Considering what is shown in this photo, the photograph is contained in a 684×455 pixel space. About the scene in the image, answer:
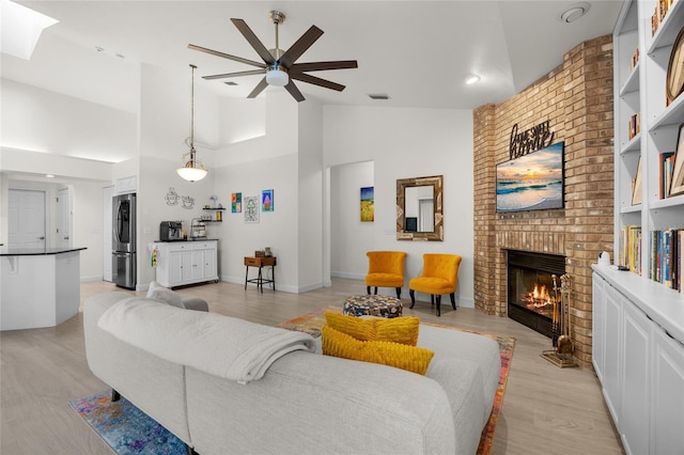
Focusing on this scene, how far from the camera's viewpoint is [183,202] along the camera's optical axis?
663 cm

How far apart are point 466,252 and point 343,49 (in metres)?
3.18

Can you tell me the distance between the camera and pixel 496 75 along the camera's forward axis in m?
3.47

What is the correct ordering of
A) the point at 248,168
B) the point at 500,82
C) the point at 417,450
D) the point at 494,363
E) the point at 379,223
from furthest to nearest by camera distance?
the point at 248,168 > the point at 379,223 > the point at 500,82 > the point at 494,363 > the point at 417,450

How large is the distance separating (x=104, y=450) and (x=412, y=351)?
5.95ft

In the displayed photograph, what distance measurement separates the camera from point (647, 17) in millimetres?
1926

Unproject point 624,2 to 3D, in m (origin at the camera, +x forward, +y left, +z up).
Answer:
(2.18, -1.94, 1.54)

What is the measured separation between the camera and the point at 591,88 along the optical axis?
8.89 feet

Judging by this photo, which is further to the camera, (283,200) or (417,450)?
(283,200)

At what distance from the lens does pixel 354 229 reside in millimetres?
7477

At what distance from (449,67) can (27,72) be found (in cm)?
709

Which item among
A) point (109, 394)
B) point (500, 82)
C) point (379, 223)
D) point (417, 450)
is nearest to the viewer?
point (417, 450)

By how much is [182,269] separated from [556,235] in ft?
20.0

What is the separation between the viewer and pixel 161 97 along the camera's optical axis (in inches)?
244

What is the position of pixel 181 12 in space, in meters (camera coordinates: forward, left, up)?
(3.47, 1.75, 2.35)

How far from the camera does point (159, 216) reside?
6215mm

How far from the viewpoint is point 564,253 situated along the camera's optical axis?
312 cm

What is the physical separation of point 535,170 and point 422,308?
238 centimetres

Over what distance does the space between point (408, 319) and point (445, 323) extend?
286 centimetres

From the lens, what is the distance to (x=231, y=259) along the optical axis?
6.93 m

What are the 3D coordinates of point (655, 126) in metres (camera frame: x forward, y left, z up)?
(1.79, -1.77, 0.57)

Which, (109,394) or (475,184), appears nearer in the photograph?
(109,394)

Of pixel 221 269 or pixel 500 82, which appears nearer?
pixel 500 82
